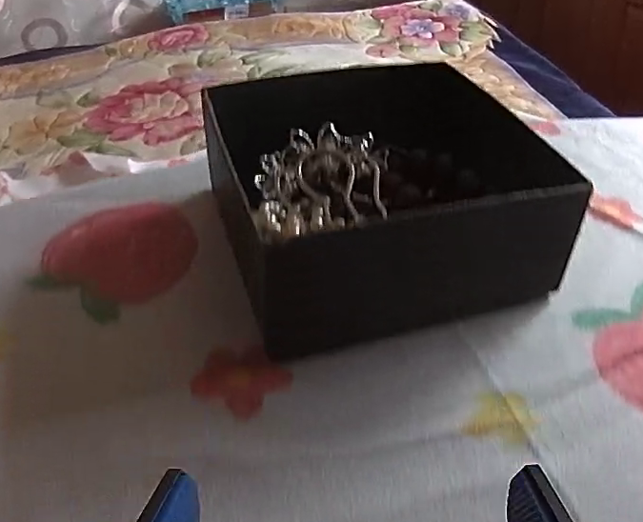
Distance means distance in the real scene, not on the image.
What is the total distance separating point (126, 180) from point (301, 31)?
3.525 feet

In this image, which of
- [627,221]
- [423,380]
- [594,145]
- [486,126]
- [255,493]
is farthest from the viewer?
[594,145]

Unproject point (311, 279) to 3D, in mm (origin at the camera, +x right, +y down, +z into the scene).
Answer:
(-3, 6, 187)

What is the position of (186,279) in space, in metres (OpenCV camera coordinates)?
(-0.058, 0.007, 0.246)

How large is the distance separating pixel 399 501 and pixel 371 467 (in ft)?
0.049

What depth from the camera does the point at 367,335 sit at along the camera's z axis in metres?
0.214

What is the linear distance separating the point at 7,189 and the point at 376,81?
63.8 cm

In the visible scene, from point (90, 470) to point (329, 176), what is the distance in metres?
0.160

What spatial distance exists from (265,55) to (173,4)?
852 mm

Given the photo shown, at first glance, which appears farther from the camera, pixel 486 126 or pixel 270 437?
pixel 486 126

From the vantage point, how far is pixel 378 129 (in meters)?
0.296

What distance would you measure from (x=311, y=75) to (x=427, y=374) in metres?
0.153

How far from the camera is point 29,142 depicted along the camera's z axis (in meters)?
0.941

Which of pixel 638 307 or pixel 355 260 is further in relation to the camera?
pixel 638 307

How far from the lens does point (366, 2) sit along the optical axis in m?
2.039

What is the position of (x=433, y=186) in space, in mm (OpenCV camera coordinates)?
(52, -36, 270)

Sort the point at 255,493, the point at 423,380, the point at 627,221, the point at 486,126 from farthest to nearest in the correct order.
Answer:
the point at 627,221, the point at 486,126, the point at 423,380, the point at 255,493

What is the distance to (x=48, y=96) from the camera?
108.8 cm

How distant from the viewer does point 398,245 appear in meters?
0.189

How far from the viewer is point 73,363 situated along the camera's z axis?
0.209m

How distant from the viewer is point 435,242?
193mm

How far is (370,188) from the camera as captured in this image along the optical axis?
10.37 inches

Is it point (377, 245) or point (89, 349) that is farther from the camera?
point (89, 349)
